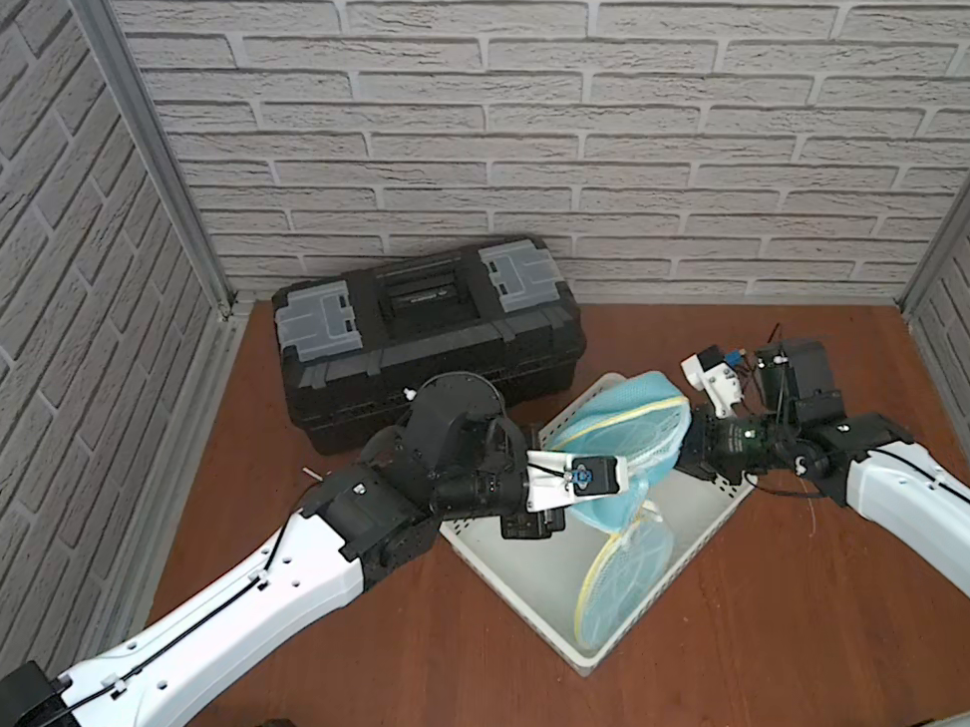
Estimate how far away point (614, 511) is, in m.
0.73
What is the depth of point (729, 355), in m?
0.81
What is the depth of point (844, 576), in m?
0.93
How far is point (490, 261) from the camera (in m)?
1.03
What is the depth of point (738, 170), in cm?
107.7
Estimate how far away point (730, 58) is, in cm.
94.4
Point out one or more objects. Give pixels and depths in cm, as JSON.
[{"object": "black plastic toolbox", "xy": [352, 354], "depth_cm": 93.0}]
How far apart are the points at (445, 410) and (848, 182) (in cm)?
83.9
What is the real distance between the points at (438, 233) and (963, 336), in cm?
84.2
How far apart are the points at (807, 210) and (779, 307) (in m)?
0.17
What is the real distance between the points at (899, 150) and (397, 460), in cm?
89.0
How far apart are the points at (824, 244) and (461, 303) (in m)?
0.62
